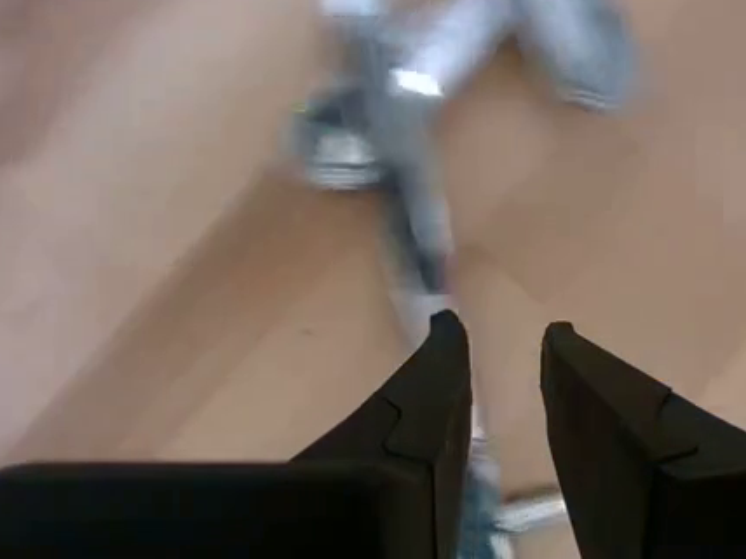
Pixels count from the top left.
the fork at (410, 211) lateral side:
left
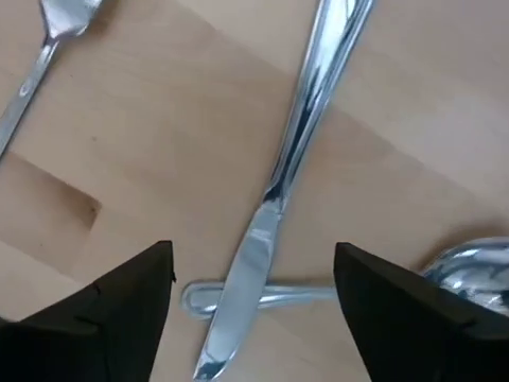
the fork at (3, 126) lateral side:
left
